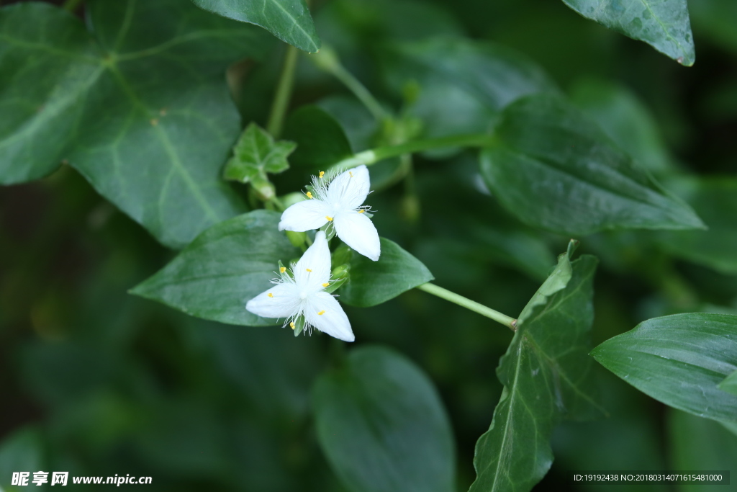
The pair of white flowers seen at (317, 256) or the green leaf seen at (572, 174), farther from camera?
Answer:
Probably the green leaf.
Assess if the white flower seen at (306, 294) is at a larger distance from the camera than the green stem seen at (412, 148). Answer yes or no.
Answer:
No.
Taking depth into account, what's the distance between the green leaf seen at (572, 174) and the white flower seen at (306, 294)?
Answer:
Best guess: 5.7 centimetres.
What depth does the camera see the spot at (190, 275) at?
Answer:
It's roughly 11.4 centimetres from the lens.
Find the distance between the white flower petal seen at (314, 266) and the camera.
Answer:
The depth is 10.5 centimetres.
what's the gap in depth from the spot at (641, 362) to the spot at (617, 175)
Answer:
2.1 centimetres behind.
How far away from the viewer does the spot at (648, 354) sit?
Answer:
Roughly 11.0 centimetres.
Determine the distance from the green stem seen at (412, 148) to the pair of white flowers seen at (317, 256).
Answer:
It comes to 3.3 centimetres.
